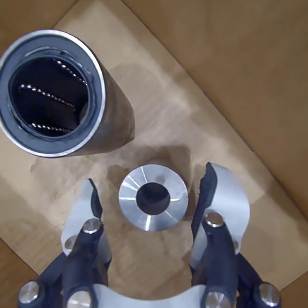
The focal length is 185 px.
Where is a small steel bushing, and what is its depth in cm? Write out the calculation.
Position in the image: (153, 203)
Endpoints: (118, 197), (188, 197)
Size in pixels = 188 - 118 = 70 px
Actual size ≈ 3.7 cm
Distance from the camera = focal length · actual size / size in pixels = 185 · 3.7 / 70 = 9.8 cm
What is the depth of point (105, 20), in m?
0.129
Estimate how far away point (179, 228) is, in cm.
15.1
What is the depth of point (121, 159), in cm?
14.5
